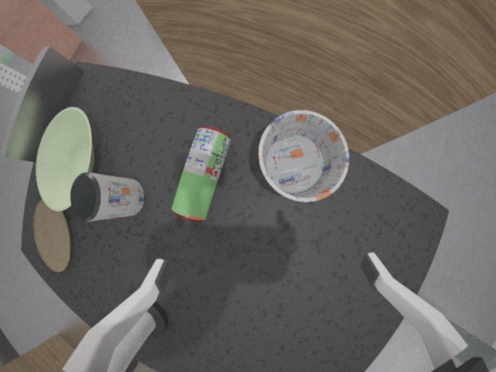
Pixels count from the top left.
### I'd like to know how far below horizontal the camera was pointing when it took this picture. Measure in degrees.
86

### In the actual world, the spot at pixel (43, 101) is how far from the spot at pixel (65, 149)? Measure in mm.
136

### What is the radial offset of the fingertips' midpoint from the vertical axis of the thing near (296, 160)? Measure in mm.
102

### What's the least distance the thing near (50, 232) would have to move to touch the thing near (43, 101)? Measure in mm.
88

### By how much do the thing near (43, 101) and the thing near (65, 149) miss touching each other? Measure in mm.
41

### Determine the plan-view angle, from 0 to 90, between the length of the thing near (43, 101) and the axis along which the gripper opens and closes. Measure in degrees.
68

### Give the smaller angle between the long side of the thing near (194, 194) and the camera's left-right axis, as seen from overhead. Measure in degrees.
72

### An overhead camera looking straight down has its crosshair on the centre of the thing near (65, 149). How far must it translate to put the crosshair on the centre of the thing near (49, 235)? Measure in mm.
202

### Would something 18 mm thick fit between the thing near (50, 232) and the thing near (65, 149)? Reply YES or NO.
YES

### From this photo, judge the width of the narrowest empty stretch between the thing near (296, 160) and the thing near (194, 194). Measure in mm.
50

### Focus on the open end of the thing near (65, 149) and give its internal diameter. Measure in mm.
198

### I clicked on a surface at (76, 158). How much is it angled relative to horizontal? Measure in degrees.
0

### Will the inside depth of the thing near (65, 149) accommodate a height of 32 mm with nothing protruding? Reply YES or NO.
YES

